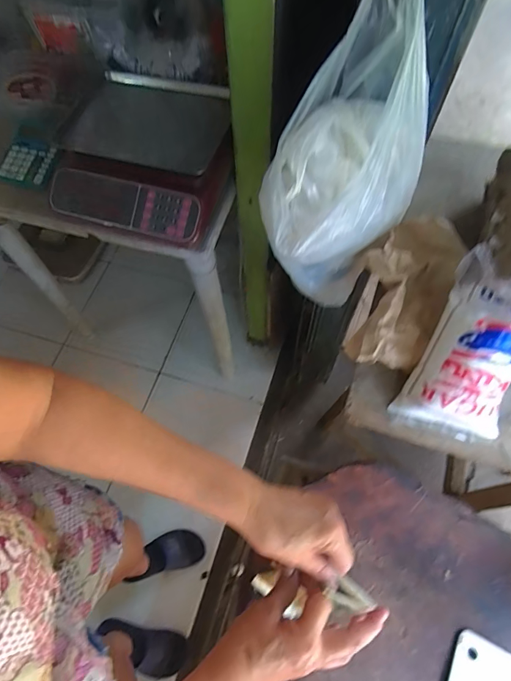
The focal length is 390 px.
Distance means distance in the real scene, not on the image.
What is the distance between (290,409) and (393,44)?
109.8cm

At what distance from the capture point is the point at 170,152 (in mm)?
764

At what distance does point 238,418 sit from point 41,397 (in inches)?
42.04

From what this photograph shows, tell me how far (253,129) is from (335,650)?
767 mm

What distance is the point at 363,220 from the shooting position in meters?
0.492

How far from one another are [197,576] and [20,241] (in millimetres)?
1050

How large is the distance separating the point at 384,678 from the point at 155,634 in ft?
2.804

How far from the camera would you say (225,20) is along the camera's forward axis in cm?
57.8

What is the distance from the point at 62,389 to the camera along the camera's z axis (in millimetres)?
330

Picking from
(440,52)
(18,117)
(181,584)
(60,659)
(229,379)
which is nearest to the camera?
(60,659)

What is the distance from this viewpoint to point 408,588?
1.493 ft

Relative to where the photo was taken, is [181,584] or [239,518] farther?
[181,584]

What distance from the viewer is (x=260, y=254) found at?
102.2 centimetres

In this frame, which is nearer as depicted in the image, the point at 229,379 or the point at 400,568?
the point at 400,568

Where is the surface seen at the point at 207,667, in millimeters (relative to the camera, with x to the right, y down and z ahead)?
(-42, 286, 317)

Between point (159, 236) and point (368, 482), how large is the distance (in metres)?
0.549

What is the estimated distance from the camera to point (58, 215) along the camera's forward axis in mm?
782

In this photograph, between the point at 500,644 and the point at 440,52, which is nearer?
the point at 500,644

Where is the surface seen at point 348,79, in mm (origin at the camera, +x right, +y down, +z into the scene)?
(113, -317, 507)

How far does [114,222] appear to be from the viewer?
2.441 feet

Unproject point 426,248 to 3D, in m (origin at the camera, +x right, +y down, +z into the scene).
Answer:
(0.234, -0.124, 0.552)

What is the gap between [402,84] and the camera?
0.445m

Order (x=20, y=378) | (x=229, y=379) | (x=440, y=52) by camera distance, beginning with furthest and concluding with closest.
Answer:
(x=229, y=379) > (x=440, y=52) > (x=20, y=378)
